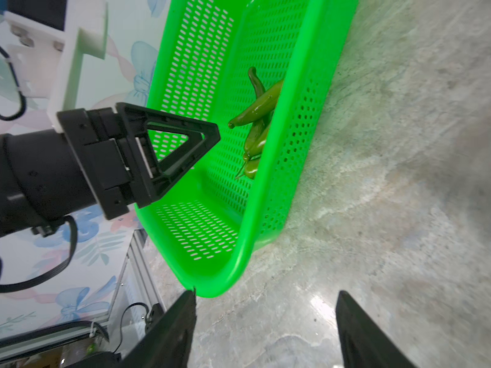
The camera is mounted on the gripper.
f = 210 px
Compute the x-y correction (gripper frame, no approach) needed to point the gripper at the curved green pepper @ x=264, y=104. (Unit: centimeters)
0.7 cm left, 5.8 cm up
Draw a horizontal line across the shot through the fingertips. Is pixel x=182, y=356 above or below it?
below
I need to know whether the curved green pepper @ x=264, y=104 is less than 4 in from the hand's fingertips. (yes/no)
no
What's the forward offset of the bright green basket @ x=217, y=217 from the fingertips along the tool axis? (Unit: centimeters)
18.3 cm
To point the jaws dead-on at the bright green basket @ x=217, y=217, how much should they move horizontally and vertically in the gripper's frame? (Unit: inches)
3.0 in left, 3.4 in down
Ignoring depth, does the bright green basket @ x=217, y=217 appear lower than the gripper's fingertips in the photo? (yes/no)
no
